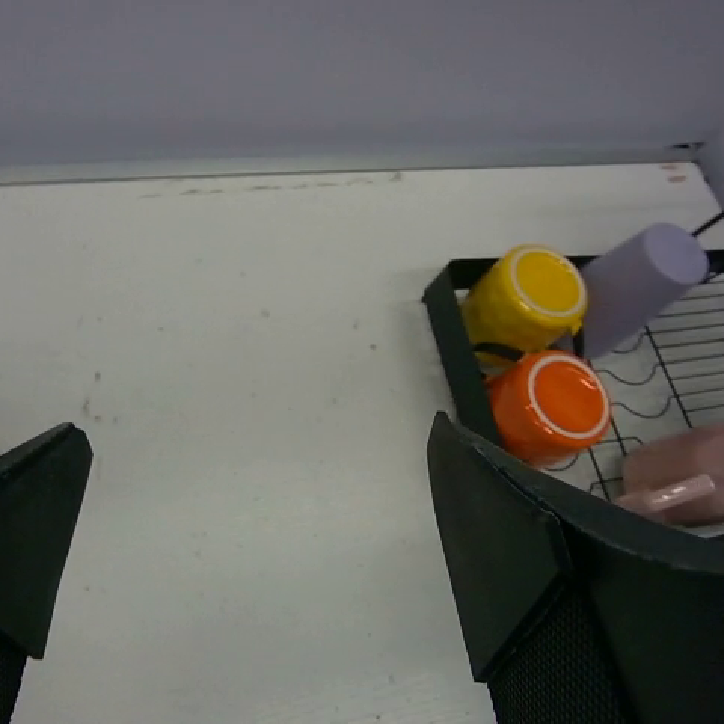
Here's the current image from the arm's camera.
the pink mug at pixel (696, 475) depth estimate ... 46.4 centimeters
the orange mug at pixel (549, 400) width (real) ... 8.8 centimeters
